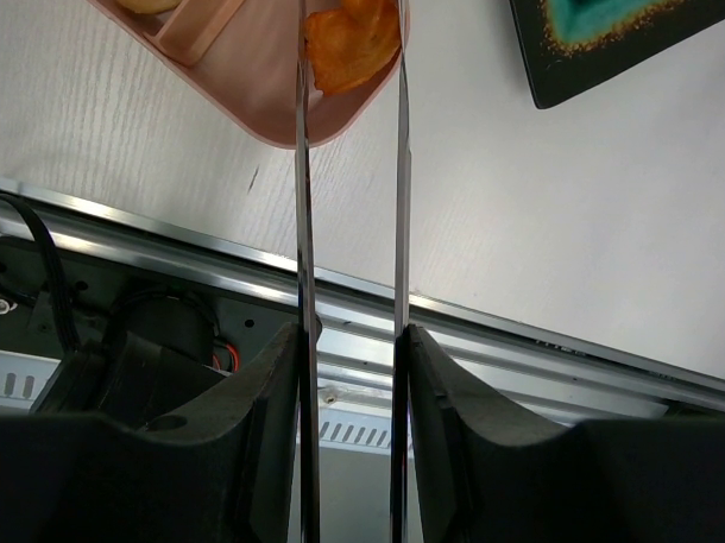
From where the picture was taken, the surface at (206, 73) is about 240 mm away.
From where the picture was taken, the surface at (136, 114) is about 246 mm away.
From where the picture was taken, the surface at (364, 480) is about 419 mm away.
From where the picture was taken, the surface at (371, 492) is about 428 mm away.
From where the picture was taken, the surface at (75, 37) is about 225 mm away.
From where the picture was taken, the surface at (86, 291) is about 275 mm away.
